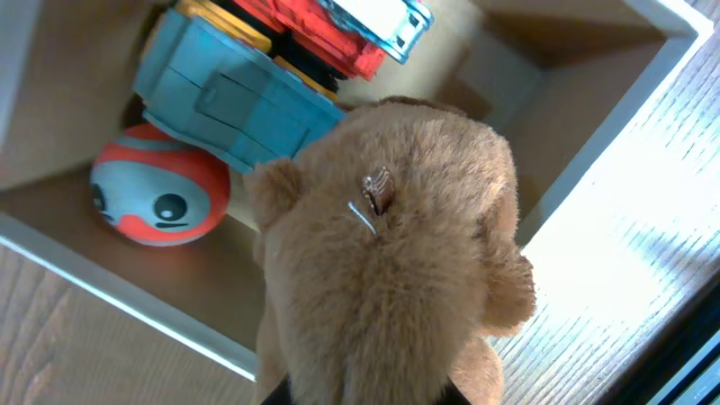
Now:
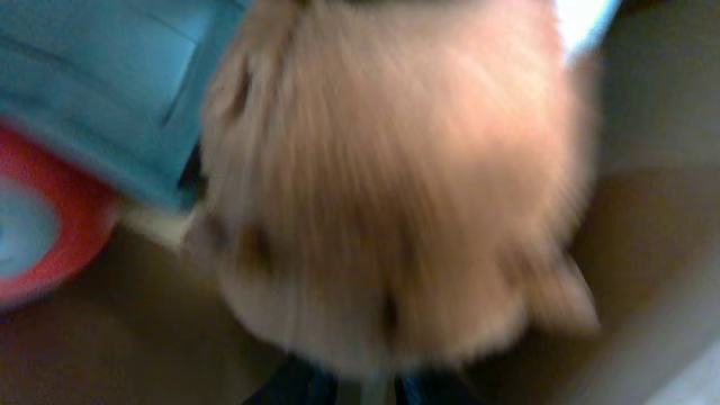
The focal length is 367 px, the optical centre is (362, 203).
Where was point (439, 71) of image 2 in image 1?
out of view
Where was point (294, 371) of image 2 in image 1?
on the gripper
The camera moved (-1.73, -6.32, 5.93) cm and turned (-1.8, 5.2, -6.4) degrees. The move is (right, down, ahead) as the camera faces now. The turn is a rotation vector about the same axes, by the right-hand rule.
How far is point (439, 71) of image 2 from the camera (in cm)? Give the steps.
In image 1: out of view, so can't triangulate
Depth by eye ≈ 6.1 cm
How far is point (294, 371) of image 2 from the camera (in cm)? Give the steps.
In image 1: it moves with the camera, so can't triangulate
Depth by eye ≈ 6.6 cm
